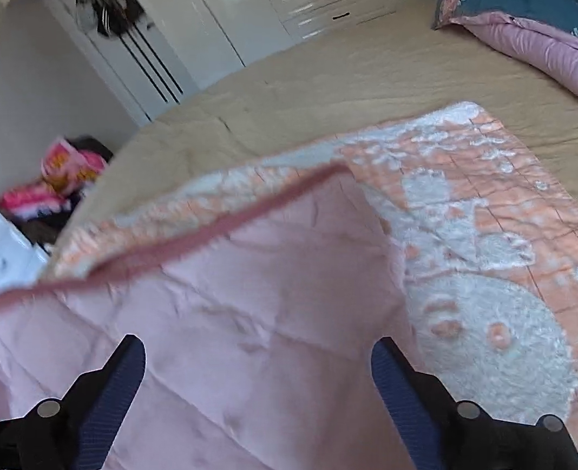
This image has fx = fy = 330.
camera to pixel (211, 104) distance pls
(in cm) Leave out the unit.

114.0

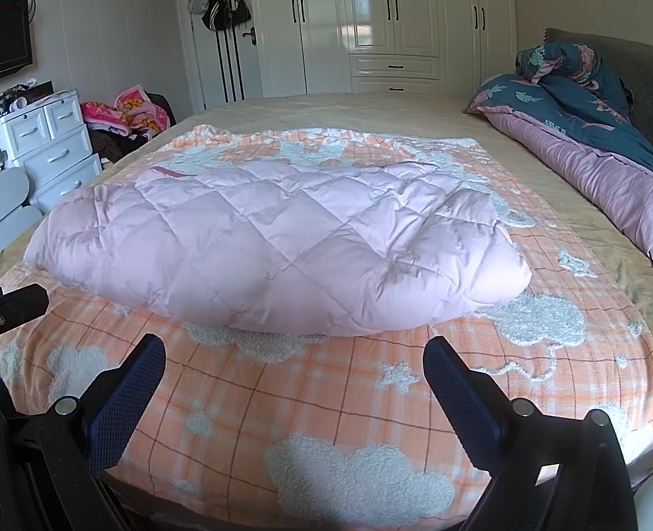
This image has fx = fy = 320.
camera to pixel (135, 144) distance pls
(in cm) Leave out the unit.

160.7

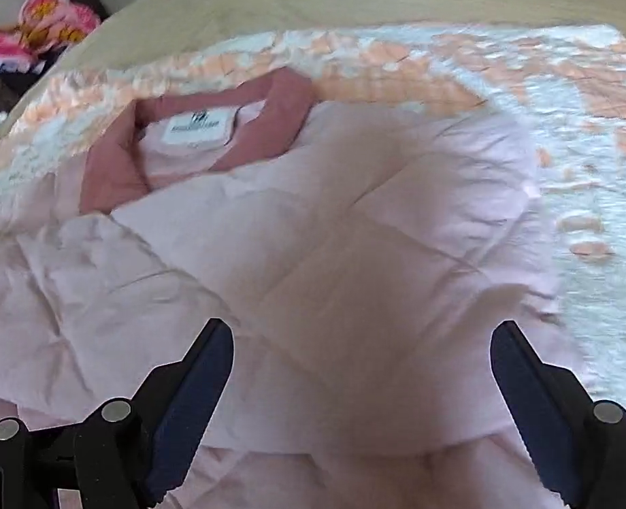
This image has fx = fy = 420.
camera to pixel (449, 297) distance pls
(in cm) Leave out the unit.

17.5

